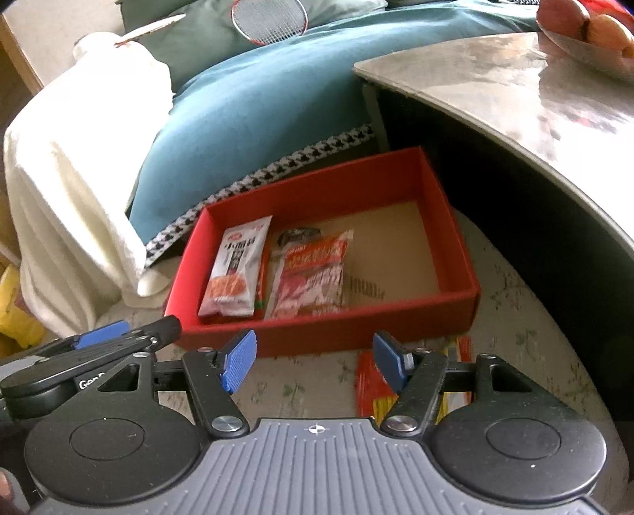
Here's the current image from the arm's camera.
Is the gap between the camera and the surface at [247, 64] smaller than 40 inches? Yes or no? Yes.
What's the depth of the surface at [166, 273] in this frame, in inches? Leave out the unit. 15.8
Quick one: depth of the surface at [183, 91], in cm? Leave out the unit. 60.7
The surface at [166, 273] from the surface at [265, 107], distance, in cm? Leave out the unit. 27.3
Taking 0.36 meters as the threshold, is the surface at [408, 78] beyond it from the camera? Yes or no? No.
